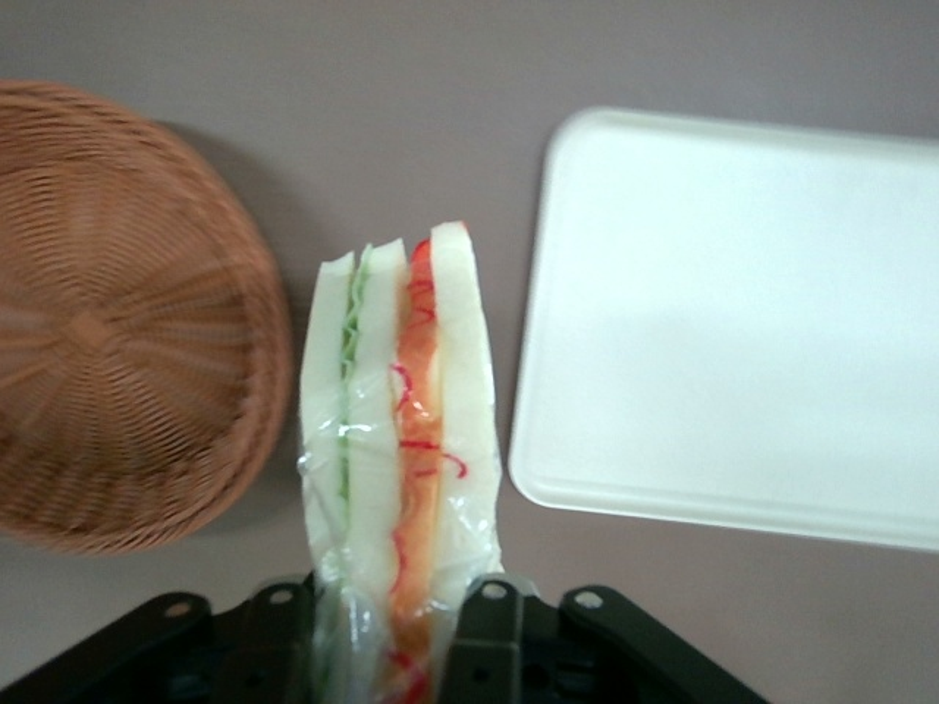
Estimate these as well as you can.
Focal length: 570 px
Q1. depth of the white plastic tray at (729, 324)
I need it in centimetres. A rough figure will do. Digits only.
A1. 38

